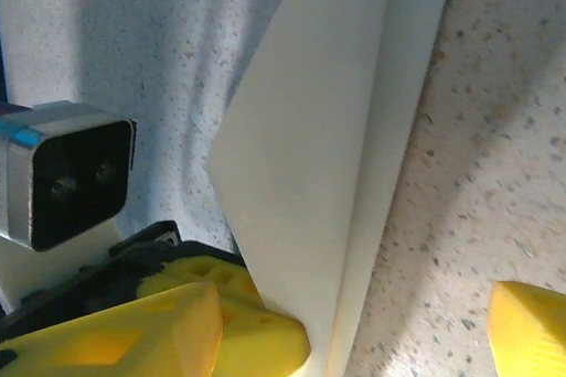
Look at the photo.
| the paper near 312,252 horizontal side vs hand | Left. |
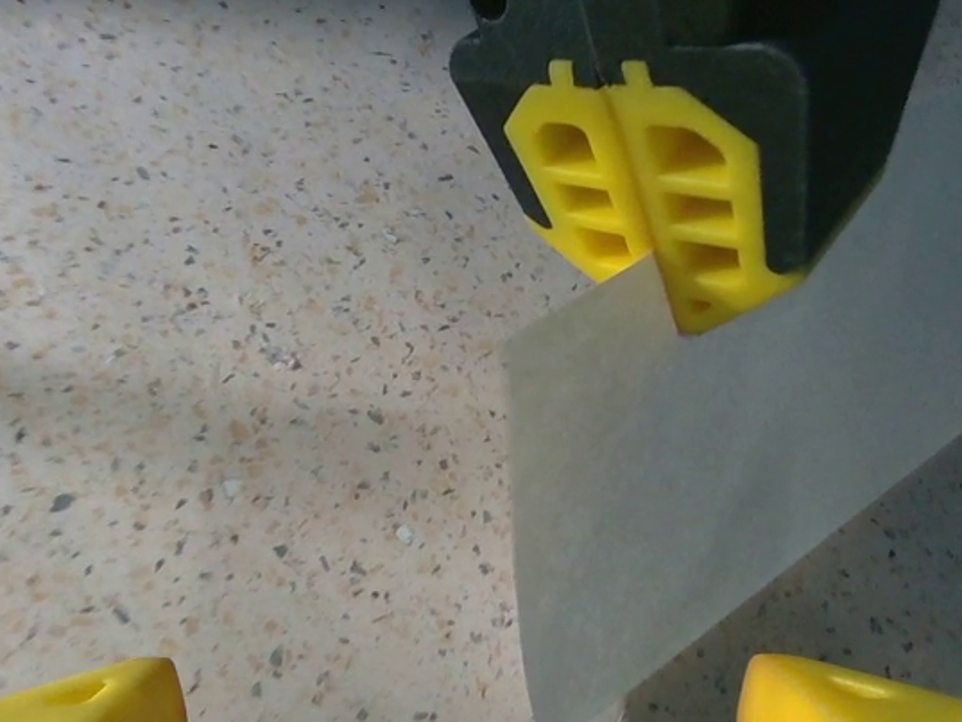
| the paper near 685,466 horizontal side vs hand | Right. |
